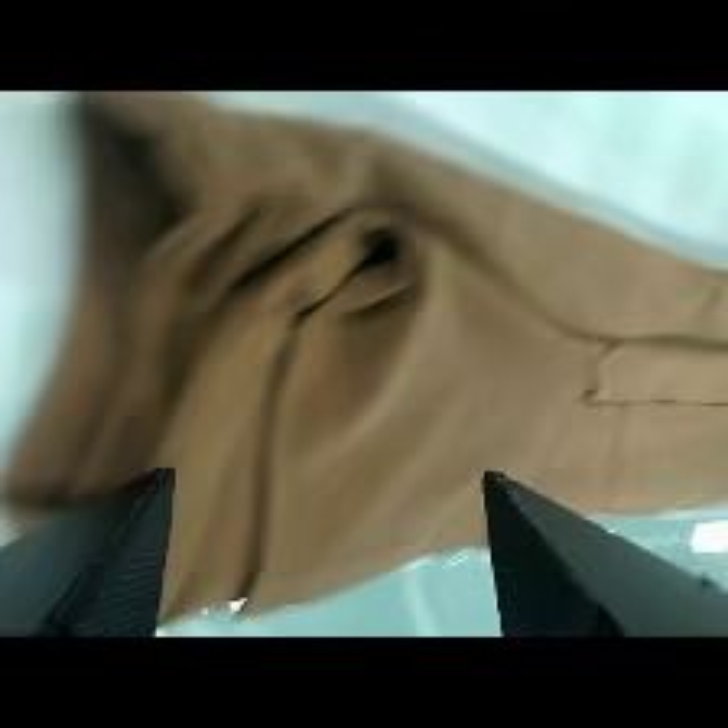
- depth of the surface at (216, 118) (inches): 9.0
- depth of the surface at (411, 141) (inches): 11.1
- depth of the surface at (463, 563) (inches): 16.4
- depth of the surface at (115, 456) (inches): 9.9
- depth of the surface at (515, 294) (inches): 14.3
